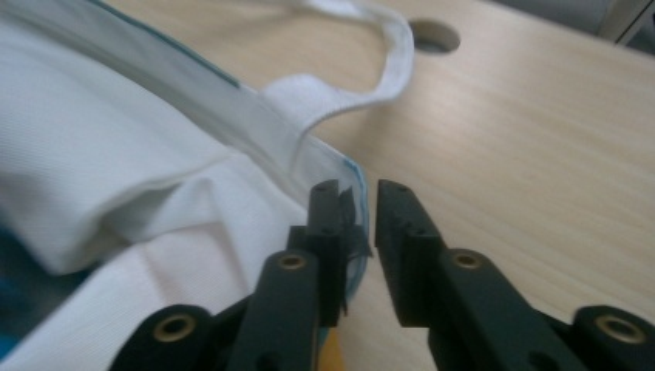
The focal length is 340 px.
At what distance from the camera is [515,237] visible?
182mm

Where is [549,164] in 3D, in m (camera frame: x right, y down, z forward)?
(0.141, -0.014, 0.210)

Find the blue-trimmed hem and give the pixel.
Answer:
(309, 155)

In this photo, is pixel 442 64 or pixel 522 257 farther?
pixel 442 64

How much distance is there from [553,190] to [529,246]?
0.04 metres

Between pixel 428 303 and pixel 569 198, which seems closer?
pixel 428 303

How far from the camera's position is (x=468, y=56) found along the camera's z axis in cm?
26.1

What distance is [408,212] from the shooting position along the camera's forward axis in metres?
0.09

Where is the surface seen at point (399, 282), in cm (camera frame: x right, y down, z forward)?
(1.7, 2.2, 7.8)

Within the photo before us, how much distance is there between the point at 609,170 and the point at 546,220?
0.220 ft

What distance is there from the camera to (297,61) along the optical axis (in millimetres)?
244

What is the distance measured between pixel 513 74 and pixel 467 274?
0.801ft

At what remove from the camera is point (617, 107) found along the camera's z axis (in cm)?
24.4

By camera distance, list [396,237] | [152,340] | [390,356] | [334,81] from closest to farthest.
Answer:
[152,340]
[396,237]
[390,356]
[334,81]

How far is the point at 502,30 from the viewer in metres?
0.28

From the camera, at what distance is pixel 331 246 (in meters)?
0.08

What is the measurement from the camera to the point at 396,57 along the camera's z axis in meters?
0.25

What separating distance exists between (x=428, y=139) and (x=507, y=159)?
0.166ft
